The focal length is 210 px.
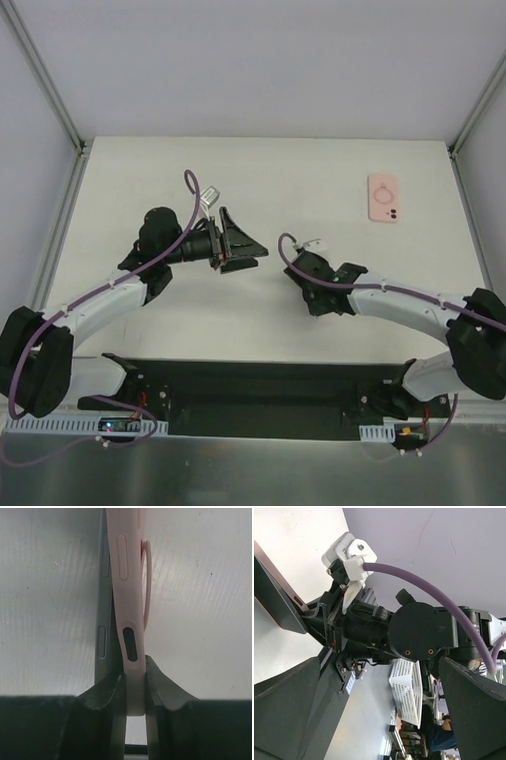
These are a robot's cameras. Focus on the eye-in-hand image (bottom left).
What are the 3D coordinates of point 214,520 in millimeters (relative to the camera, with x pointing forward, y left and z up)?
(146, -65, 83)

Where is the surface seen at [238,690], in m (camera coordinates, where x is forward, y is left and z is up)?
(0.211, -0.120, -0.060)

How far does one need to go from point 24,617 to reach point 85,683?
0.074 meters

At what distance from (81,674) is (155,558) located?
114mm

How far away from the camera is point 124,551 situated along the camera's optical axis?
0.093m

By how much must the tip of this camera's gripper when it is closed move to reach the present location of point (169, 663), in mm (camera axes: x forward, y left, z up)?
(39, -33, -8)

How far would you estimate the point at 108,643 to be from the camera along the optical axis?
11.8 cm

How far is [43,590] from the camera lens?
15.1cm

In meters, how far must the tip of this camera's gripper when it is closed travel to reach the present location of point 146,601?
0.049

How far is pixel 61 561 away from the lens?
0.475 ft

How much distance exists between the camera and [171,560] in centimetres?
15.3

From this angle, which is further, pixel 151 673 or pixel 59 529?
pixel 59 529

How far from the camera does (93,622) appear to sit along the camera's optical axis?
16.4cm

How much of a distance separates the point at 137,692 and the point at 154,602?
0.078 m

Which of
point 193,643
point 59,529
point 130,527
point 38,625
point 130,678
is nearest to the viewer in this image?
point 130,527

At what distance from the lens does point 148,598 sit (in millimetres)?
162

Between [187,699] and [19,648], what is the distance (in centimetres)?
14.2

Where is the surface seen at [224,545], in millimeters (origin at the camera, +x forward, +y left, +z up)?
(153, -75, 68)

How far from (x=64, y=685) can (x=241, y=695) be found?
0.604 ft

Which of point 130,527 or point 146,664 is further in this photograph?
point 146,664

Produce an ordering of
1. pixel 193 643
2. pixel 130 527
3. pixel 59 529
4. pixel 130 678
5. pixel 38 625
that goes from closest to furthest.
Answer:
1. pixel 130 527
2. pixel 130 678
3. pixel 59 529
4. pixel 38 625
5. pixel 193 643

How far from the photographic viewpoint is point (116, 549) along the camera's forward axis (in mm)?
93

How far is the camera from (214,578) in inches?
6.38

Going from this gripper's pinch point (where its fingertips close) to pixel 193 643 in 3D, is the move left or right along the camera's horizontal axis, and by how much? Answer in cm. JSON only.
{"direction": "right", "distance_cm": 5.4}

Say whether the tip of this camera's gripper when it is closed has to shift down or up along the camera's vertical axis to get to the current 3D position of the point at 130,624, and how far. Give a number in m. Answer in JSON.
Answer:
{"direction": "up", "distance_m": 0.025}

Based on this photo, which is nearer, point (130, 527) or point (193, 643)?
point (130, 527)

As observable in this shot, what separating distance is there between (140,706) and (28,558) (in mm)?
121
